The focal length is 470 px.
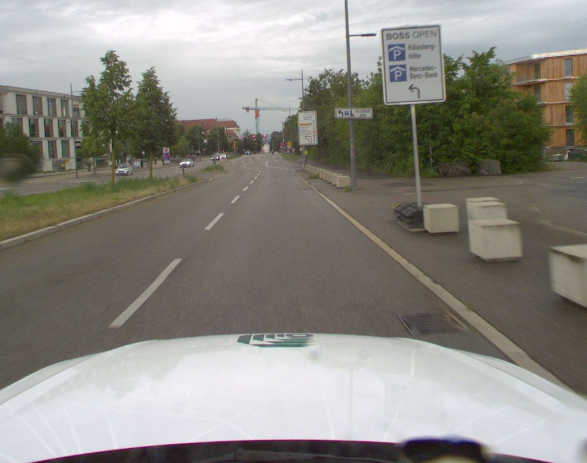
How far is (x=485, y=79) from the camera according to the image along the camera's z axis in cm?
2424

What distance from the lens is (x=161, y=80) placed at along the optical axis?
92.2 feet

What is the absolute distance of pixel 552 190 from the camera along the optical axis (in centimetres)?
1467

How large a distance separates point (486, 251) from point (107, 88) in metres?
20.2

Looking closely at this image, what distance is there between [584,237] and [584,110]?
3116 cm

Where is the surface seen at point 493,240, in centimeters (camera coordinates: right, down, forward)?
(265, 8, 646)

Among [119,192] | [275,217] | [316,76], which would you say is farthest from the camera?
[316,76]

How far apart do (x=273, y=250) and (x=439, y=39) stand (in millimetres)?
5626

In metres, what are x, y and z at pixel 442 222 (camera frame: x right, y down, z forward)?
(2.69, -0.20, 8.70)

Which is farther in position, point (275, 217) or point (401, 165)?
point (401, 165)

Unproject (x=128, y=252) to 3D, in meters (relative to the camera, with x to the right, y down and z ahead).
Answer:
(-2.80, 0.32, 7.86)

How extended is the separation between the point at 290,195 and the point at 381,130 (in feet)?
49.1

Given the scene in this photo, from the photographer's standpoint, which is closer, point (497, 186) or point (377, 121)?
point (497, 186)

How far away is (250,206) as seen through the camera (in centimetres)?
1461

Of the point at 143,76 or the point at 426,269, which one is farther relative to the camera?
the point at 143,76

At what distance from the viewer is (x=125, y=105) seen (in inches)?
833

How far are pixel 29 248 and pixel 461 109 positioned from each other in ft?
69.8

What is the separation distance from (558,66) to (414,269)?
68863 millimetres

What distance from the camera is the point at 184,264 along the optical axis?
6.97 metres

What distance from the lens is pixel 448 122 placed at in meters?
24.2

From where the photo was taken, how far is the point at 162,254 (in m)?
7.75

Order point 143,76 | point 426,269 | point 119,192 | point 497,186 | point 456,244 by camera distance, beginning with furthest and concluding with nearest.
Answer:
1. point 143,76
2. point 119,192
3. point 497,186
4. point 456,244
5. point 426,269

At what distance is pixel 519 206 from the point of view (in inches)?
458
